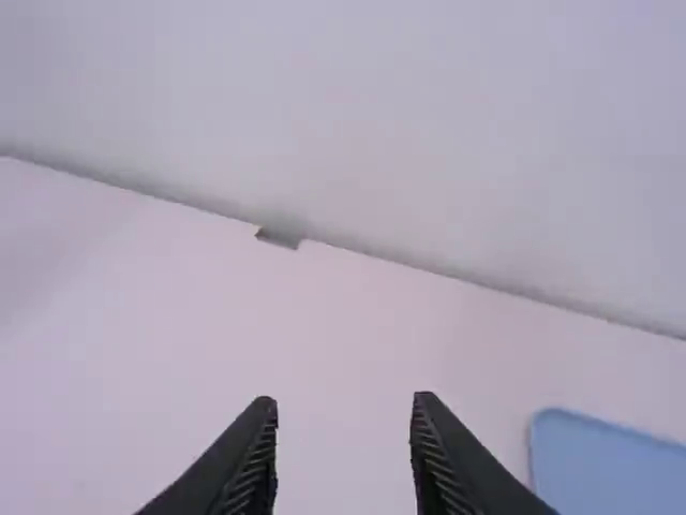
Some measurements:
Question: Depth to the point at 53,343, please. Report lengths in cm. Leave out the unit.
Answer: 43

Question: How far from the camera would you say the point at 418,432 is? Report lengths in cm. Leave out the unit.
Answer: 9

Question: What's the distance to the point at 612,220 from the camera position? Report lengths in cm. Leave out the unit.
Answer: 50

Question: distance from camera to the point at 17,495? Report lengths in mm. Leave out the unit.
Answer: 329

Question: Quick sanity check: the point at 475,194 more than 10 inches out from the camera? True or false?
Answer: true

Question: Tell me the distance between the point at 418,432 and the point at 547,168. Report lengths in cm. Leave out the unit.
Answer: 48

